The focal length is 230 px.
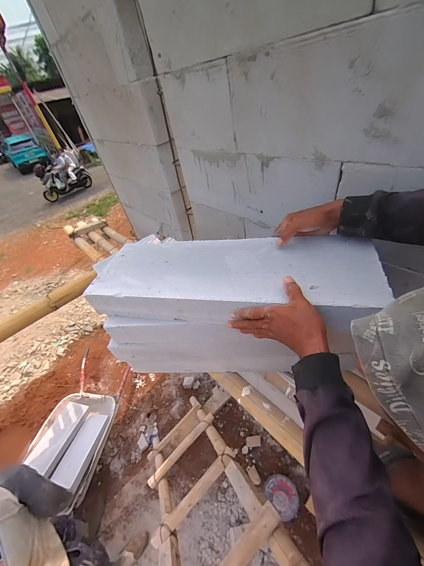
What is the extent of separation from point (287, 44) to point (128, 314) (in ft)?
2.032

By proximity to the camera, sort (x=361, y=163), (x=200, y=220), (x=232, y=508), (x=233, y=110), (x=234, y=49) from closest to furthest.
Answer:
(x=361, y=163)
(x=234, y=49)
(x=233, y=110)
(x=200, y=220)
(x=232, y=508)

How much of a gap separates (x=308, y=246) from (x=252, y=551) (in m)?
0.869

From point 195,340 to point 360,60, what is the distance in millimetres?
583

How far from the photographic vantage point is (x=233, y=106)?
59.7 cm

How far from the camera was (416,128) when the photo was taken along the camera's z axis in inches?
14.52

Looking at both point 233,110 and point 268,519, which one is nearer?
point 233,110

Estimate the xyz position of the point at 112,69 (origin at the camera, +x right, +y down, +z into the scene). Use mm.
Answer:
(-376, -808, 877)

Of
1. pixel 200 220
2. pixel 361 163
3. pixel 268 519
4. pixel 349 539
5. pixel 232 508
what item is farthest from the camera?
pixel 232 508

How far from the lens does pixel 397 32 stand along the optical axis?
32.3cm

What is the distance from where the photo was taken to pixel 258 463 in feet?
6.516

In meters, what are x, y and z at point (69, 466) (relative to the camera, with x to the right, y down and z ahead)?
(-1.046, 1.346, 1.698)

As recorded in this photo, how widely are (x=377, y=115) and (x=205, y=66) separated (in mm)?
433

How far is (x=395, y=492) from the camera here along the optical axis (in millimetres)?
369

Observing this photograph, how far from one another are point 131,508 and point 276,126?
8.462ft

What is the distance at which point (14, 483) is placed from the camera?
42.05 inches

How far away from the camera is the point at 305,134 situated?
20.61 inches

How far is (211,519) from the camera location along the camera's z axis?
68.90 inches

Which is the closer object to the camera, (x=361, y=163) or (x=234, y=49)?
(x=361, y=163)

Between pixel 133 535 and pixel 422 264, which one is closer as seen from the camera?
pixel 422 264

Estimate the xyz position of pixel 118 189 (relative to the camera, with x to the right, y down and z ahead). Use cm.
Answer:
(-62.4, -62.6, 154.6)

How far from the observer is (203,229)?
1.023 metres

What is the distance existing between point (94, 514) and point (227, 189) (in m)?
2.439
